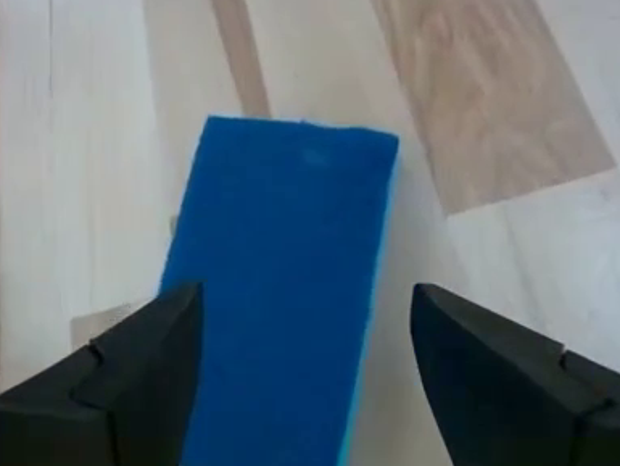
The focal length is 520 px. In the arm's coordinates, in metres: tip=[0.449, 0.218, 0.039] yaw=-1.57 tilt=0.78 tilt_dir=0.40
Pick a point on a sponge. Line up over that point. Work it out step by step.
Sponge: pixel (292, 212)
Going straight down, the gripper lands at: (349, 327)
Gap right in the picture ≈ -0.014 m
Gap up in the picture ≈ 0.034 m
Picture right, in the arm's axes = (cos(yaw), sin(yaw)) = (cos(-1.57), sin(-1.57)) = (0.001, -1.000)
Picture up, in the arm's axes = (-sin(yaw), cos(yaw)) = (1.000, 0.001)
Move = gap right × picture right + gap up × picture up = -0.014 × (0.001, -1.000) + 0.034 × (1.000, 0.001) = (0.034, 0.014) m
Target = tip + move = (0.449, 0.218) + (0.034, 0.014) = (0.483, 0.232) m
Distance to move = √(0.034² + 0.014²) = 0.037 m
Lined up before moving (within 0.02 m)? 0.037 ≥ 0.02, so no
